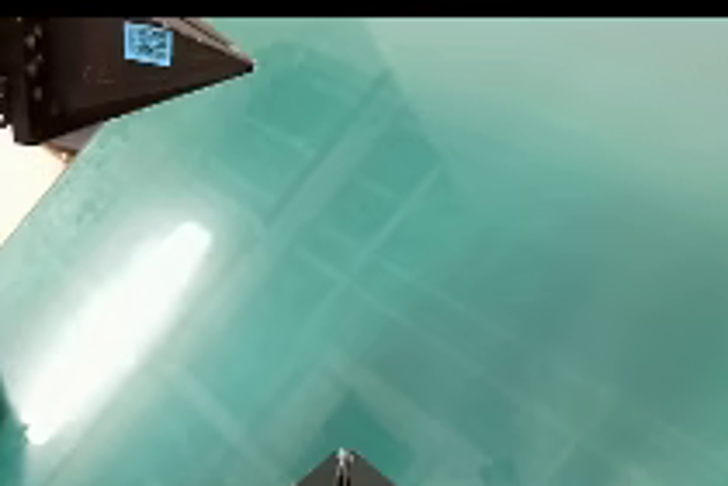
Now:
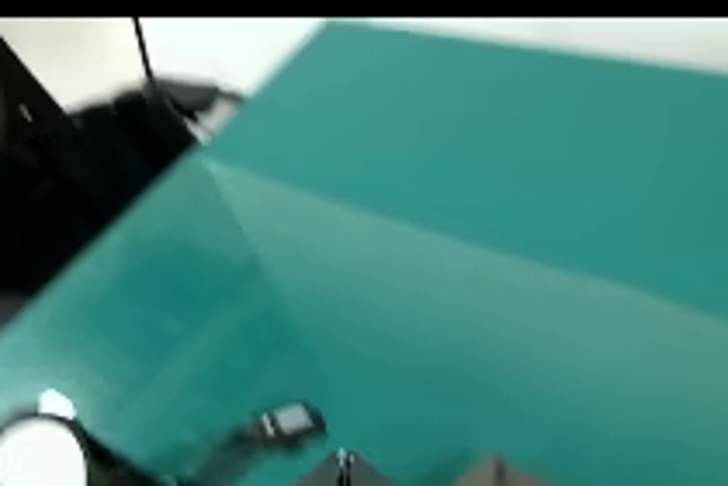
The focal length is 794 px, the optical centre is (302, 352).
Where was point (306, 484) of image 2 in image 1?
on the gripper
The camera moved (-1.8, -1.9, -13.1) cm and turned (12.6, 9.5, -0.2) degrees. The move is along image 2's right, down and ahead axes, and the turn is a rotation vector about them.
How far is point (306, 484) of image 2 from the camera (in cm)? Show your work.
In image 1: it moves with the camera, so can't triangulate
Depth: about 14.7 cm
